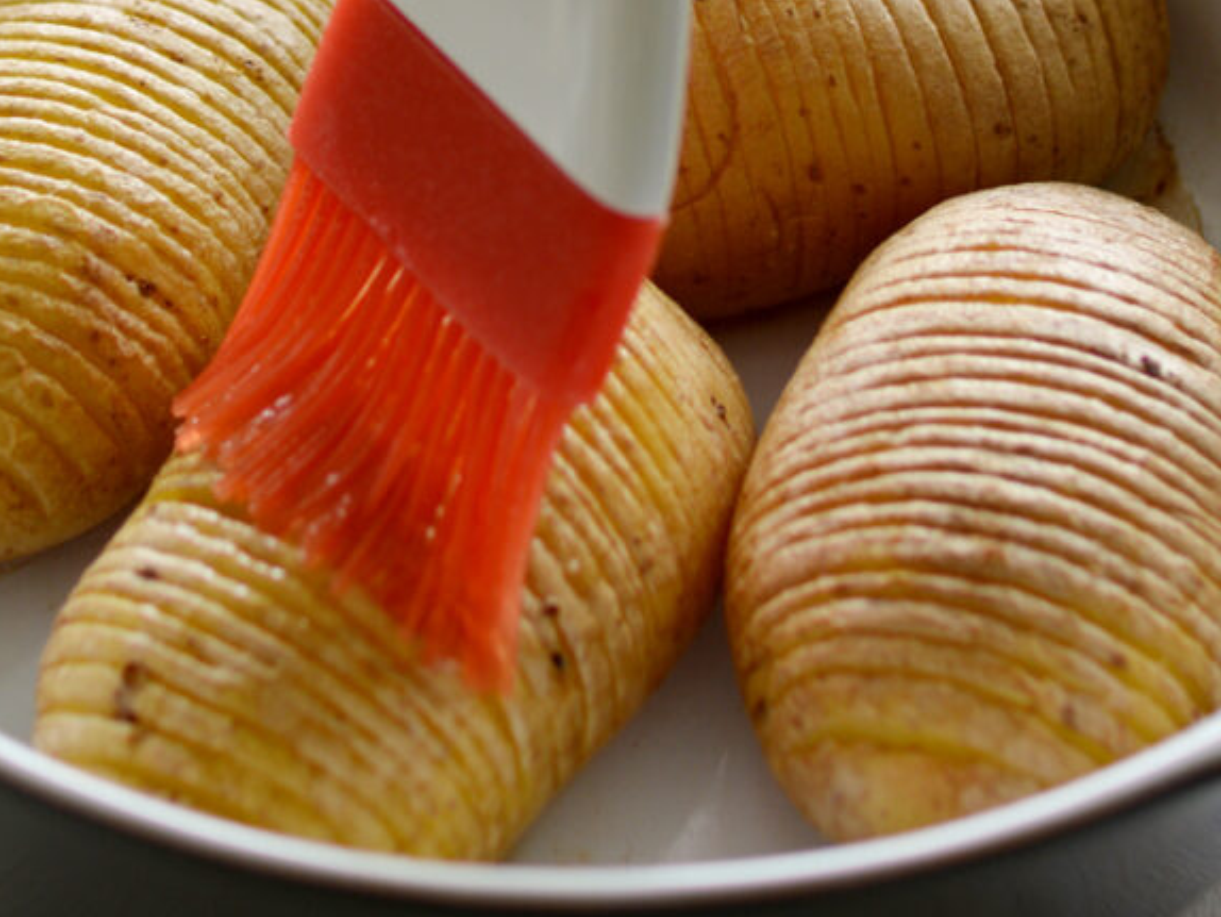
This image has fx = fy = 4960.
**Give me the depth of point (x=868, y=724).
[A] 54.1 cm
[B] 25.4 cm**
A

**Tell me the distance between the camera and the sliced potato at pixel (x=358, y=686).
[A] 78.2 cm
[B] 113.1 cm
[C] 163.6 cm
[D] 54.1 cm**
D

**i need the depth for point (x=1062, y=709)
[A] 11.8 cm
[B] 5.5 cm
[C] 53.5 cm
[D] 25.1 cm**
C

